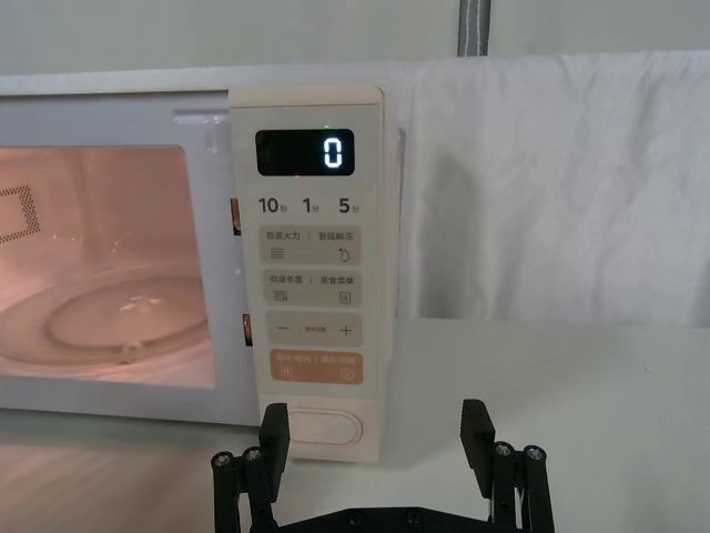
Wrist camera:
Input: depth from camera for the orange key @ (316, 368)
Output: 10.8 in
Input: When you look at this photo, can you tell me which of the two, point (253, 395) or point (145, 62), is positioned farther away from the camera that took it?
Output: point (145, 62)
Input: In this picture, how far from the camera is the button @ (323, 429)?
Output: 11.4 in
Input: I want to know how far the orange key @ (316, 368) is from point (145, 62).
Output: 27.0 in
Input: distance from camera to point (439, 203)?
Output: 22.6 in
Input: am i right that point (82, 288) is further from camera than point (210, 302)
Output: yes
Input: In this picture, how far from the camera is point (459, 342)?
Output: 18.9 in
Input: does the camera sit more than 14 in from point (340, 74)
Output: yes
